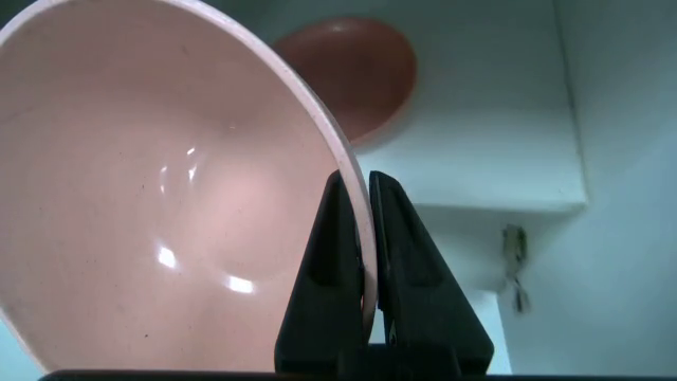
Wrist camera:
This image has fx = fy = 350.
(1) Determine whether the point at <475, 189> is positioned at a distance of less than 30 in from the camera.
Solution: yes
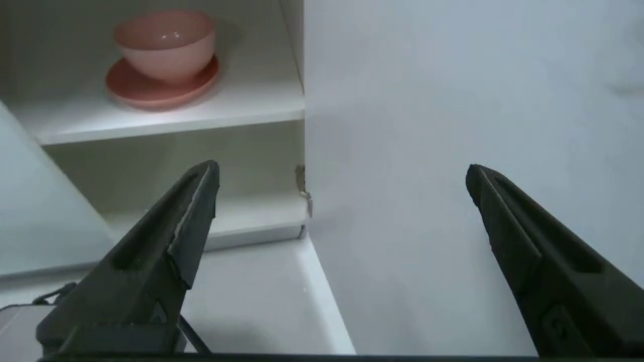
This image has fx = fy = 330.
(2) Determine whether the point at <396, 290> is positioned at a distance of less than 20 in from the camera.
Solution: yes
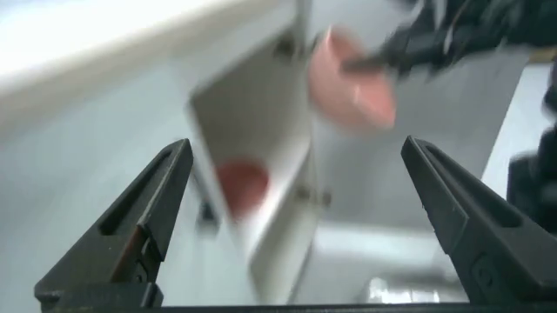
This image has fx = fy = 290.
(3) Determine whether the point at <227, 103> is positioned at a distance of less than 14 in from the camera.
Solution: no
